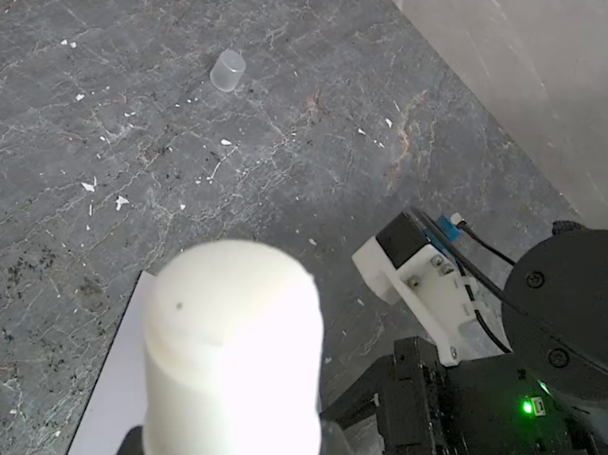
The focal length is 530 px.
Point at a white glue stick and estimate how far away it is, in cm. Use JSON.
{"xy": [232, 316], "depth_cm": 6.2}
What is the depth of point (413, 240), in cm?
31.8
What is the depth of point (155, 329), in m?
0.064
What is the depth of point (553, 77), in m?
0.662
